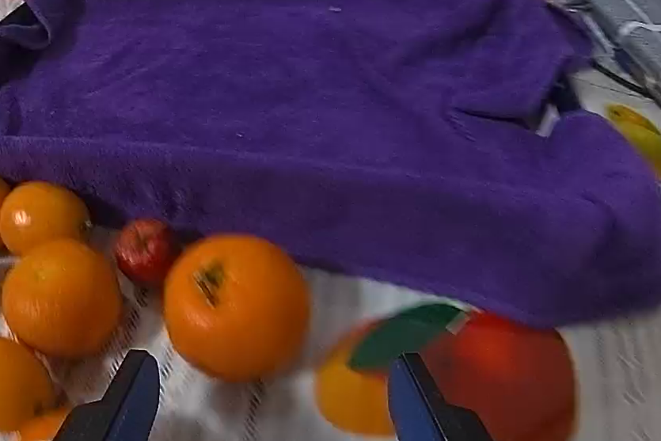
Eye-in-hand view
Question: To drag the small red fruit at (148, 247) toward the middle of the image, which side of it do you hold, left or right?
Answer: right

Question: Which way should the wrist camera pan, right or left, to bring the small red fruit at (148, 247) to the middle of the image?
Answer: left

